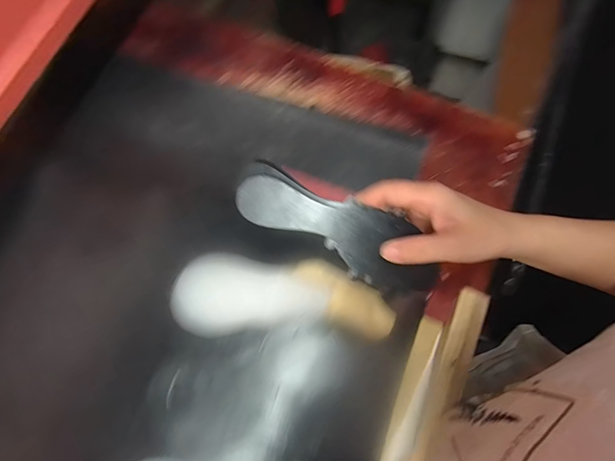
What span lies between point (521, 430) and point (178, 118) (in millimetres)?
475

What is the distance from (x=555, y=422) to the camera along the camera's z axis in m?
0.188

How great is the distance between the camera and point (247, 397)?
34.1 centimetres

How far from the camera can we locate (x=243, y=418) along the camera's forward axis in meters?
0.337

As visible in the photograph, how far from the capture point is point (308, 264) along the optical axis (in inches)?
14.95

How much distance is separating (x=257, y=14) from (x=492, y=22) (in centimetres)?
99.5

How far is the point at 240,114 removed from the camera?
0.498 meters

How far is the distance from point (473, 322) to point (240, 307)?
249 millimetres

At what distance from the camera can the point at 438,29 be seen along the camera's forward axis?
1.419 meters

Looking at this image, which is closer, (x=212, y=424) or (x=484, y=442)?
(x=484, y=442)

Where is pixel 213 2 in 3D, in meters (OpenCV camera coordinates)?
(-0.152, -0.376, 0.621)

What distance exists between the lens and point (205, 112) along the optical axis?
492mm

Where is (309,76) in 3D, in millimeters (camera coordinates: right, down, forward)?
(5, -213, 506)

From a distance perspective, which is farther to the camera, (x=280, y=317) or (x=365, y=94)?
(x=365, y=94)

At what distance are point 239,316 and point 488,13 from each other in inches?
54.46

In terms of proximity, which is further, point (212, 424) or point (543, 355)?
point (543, 355)

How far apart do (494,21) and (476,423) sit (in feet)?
4.607

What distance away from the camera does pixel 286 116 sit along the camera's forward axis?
500 millimetres

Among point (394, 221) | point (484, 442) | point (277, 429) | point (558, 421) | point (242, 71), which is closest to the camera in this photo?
point (558, 421)

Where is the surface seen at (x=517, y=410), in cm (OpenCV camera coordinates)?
(13.2, 11.3, 21.7)

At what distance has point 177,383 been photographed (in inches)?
13.78

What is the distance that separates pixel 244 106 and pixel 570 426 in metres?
0.474

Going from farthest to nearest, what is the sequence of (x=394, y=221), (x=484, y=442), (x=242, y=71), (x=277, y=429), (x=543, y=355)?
(x=242, y=71) → (x=543, y=355) → (x=277, y=429) → (x=394, y=221) → (x=484, y=442)
